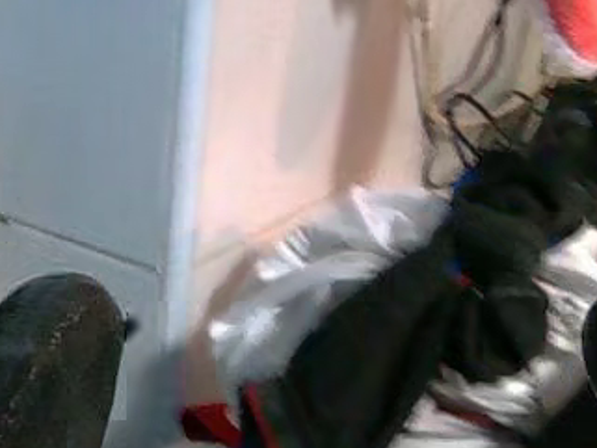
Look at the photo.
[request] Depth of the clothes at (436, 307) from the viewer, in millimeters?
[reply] About 263 millimeters
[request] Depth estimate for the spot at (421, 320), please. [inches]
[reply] About 10.2 inches
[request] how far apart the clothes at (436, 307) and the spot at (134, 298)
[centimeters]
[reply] About 18.0 centimeters
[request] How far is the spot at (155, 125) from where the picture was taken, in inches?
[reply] About 13.9 inches
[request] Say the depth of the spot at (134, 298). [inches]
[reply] About 15.1 inches
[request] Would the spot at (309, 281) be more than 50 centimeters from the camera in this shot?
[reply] No
